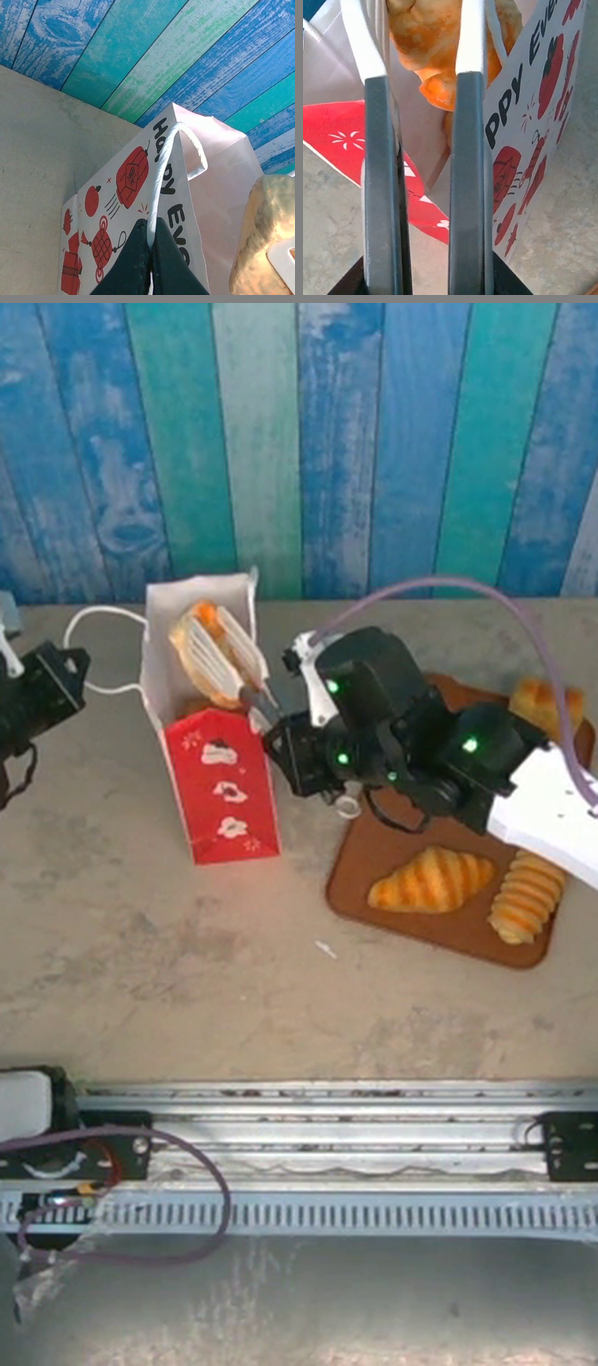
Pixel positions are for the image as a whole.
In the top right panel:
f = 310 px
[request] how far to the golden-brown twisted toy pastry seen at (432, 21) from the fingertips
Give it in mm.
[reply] approximately 91 mm
